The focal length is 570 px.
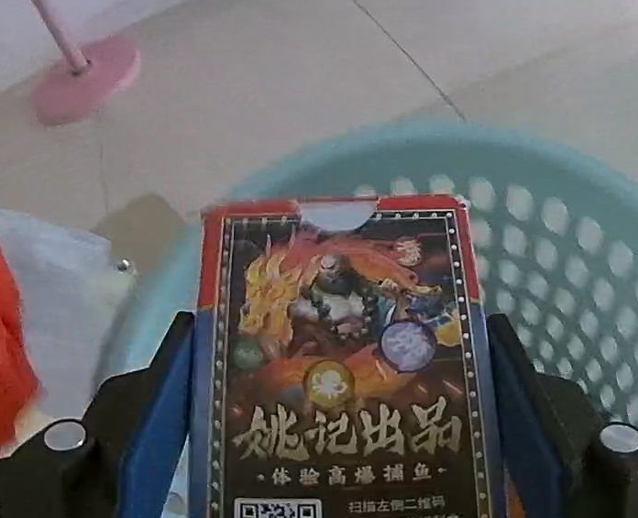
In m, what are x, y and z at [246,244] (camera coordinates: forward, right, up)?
(0.125, -0.016, 0.003)

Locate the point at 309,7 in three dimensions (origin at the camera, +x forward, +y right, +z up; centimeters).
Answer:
(147.5, -3.2, 69.9)

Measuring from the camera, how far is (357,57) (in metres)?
1.309

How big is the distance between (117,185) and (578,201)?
3.902 feet

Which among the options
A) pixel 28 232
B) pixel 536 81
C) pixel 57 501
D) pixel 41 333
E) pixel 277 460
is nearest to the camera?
pixel 57 501

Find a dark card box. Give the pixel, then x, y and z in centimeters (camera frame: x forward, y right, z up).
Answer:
(347,421), at (10.4, 0.5, -3.1)

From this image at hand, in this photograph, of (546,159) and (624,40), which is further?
(624,40)

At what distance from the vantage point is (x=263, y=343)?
11.3 cm

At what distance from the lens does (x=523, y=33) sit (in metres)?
1.232

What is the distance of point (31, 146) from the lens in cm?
144.6

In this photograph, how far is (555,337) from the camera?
0.298 m

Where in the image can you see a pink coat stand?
(54, 36)

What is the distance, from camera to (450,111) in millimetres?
1145

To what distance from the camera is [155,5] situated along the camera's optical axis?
1642 millimetres

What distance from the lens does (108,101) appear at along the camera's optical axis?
1456mm

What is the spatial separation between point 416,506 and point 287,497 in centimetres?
2.3

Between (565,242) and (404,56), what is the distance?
1128mm

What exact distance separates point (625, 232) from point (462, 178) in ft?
0.289

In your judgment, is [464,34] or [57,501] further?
[464,34]
